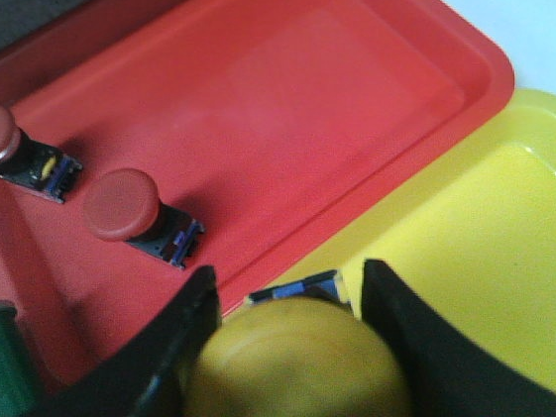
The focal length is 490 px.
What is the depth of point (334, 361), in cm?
7.9
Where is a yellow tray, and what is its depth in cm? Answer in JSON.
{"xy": [495, 233], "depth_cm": 28.5}
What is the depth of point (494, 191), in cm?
29.5
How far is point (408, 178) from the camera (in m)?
0.275
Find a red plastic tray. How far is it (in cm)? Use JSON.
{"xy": [287, 94], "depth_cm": 34.4}
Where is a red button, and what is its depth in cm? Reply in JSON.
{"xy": [121, 209], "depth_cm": 23.9}
